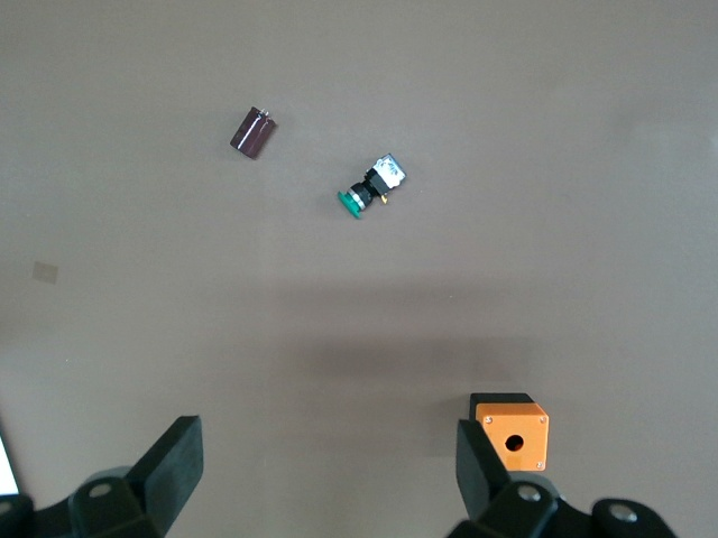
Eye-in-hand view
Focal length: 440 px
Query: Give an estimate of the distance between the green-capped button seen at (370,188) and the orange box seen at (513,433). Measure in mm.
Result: 332 millimetres
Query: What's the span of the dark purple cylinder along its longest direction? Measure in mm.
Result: 54 millimetres
